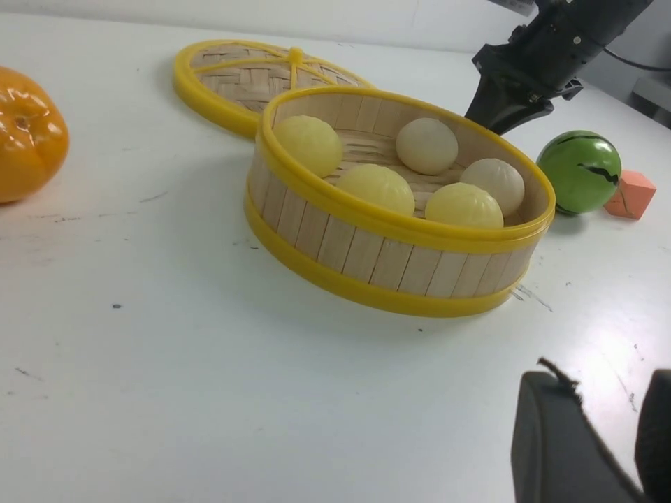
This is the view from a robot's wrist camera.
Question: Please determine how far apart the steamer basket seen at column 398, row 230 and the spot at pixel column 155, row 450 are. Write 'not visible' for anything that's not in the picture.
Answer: 179 mm

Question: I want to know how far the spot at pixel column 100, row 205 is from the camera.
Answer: 415 mm

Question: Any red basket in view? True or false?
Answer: false

